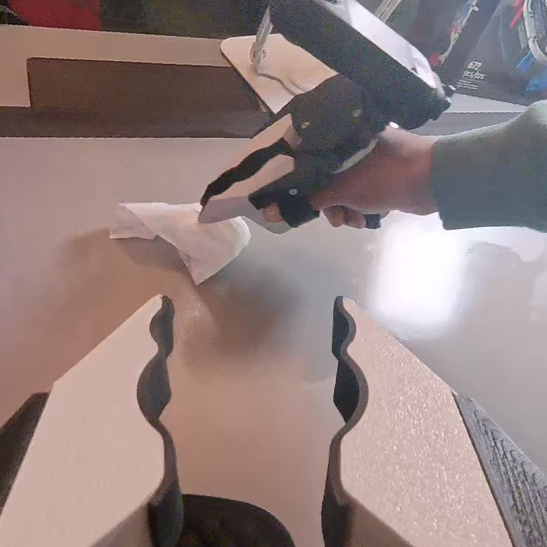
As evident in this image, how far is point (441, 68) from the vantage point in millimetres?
710

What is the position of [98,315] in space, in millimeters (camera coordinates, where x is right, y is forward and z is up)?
(-142, 345, -37)

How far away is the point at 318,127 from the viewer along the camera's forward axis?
321mm

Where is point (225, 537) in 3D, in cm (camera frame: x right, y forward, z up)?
(-3.1, 25.0, -16.6)

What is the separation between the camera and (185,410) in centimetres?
31.4

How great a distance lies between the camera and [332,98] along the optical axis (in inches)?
12.76

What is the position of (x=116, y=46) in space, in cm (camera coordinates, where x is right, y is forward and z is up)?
(-19.6, 57.9, 26.9)

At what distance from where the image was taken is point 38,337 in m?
0.321

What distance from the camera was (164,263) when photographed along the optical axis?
15.51 inches

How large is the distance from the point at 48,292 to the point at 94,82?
0.288m

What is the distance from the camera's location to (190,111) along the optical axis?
0.536m

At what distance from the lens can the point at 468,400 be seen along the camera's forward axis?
3.57 inches

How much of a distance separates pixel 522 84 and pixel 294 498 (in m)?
0.698

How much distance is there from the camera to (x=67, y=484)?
0.066 meters
